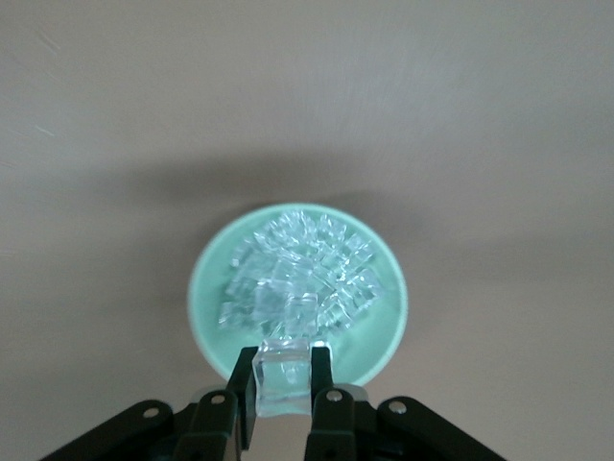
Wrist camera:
* **farther from camera (pixel 210,254 vs the ice cube @ 284,380):** pixel 210,254
* **straight-line distance pixel 245,270 to the ice cube @ 284,380:** 111 millimeters
* **distance camera to pixel 144,246:** 270 millimeters
* **pixel 278,75 z-depth:** 240 millimeters
* **farther from lens, pixel 138,428 or pixel 259,150:** pixel 259,150
